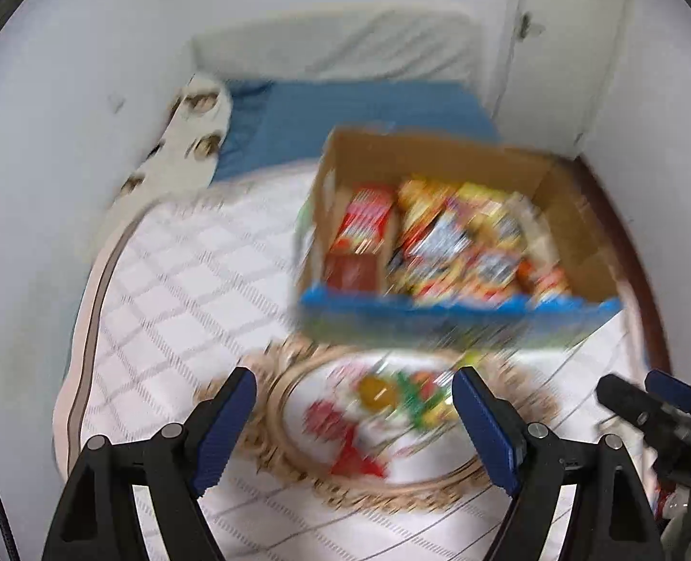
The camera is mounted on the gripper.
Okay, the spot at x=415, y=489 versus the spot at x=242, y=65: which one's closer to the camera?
the spot at x=415, y=489

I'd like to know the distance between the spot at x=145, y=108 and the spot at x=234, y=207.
109.3 centimetres

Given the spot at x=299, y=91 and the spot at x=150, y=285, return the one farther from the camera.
the spot at x=299, y=91

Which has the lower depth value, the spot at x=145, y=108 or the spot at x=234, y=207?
the spot at x=234, y=207

